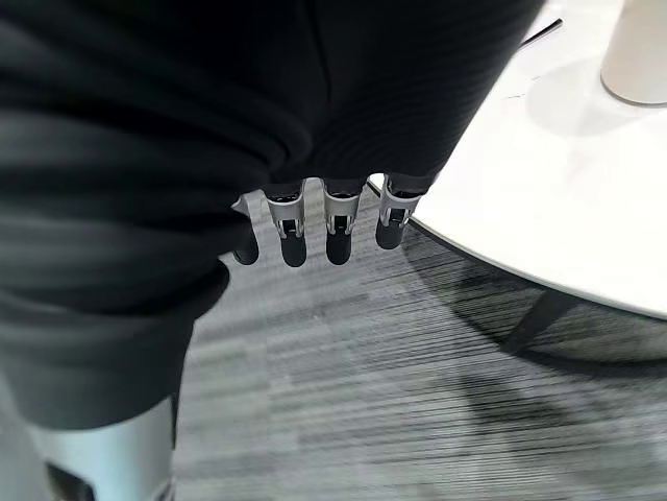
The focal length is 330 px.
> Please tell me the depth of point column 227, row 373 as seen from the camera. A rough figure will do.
The camera is 77 centimeters from point column 227, row 373.
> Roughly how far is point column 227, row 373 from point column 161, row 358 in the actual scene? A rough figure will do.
Roughly 76 centimeters.
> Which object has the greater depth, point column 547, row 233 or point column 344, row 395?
Farther: point column 344, row 395
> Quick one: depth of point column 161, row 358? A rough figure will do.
I'd say 6 centimeters.
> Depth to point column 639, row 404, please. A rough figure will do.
Somewhere near 47 centimeters.
